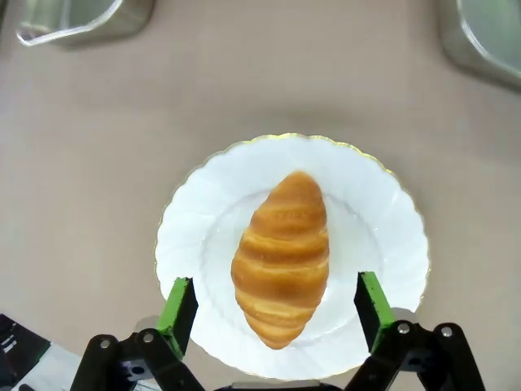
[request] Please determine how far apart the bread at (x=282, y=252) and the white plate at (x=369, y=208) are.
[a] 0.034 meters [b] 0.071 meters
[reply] b
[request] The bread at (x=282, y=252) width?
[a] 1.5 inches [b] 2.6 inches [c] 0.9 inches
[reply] b
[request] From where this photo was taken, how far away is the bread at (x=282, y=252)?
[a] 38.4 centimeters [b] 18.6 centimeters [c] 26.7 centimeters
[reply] b
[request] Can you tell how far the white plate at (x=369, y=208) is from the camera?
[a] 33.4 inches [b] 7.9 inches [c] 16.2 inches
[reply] b
